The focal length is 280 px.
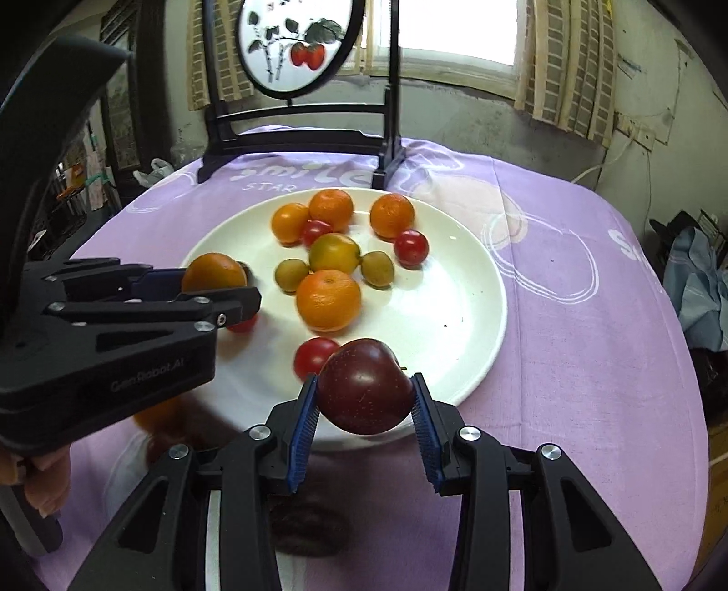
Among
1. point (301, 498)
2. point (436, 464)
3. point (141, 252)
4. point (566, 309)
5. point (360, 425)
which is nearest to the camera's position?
point (436, 464)

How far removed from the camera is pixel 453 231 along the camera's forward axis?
0.242m

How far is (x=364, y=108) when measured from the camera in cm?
33.0

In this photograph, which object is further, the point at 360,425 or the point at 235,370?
the point at 235,370

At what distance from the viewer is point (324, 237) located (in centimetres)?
20.8

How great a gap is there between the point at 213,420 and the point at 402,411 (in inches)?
5.06

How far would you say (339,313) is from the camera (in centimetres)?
17.4

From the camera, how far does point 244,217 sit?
25.1 centimetres

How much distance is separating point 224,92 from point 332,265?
1.167m

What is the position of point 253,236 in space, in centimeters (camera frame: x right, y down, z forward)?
(-11.2, -7.3, 25.7)

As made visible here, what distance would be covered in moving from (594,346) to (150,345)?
0.285 metres

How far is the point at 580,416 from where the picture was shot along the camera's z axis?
145 millimetres

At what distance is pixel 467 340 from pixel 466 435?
11.7 centimetres

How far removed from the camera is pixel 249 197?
33.5 cm

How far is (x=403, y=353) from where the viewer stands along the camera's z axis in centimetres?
18.4

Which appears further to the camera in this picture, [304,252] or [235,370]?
[304,252]

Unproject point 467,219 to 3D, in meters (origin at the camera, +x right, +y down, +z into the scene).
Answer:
(0.116, -0.103, 0.294)
